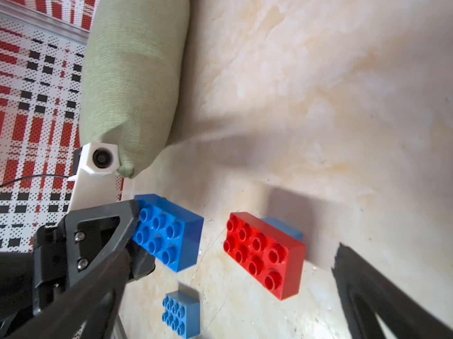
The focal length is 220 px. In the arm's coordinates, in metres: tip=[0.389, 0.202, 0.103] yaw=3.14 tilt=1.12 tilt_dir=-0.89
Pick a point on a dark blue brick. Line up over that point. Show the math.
Dark blue brick: pixel (167, 234)
Going straight down, the gripper lands at: (339, 249)
Gap right in the image ≈ -0.064 m
Gap up in the image ≈ 0.009 m
Image right, in the arm's axes = (cos(yaw), sin(yaw)) = (cos(3.14), sin(3.14)) = (-1.000, 0.002)
Image up, in the arm's axes = (-sin(yaw), cos(yaw)) = (-0.002, -1.000)
Move = gap right × image right + gap up × image up = -0.064 × (-1.000, 0.002) + 0.009 × (-0.002, -1.000) = (0.064, -0.009) m
New position = tip + move = (0.389, 0.202) + (0.064, -0.009) = (0.453, 0.193) m
Distance to move = √(0.064² + (-0.009)²) = 0.065 m
Lined up to begin with (within 0.02 m)? 0.065 ≥ 0.02, so no
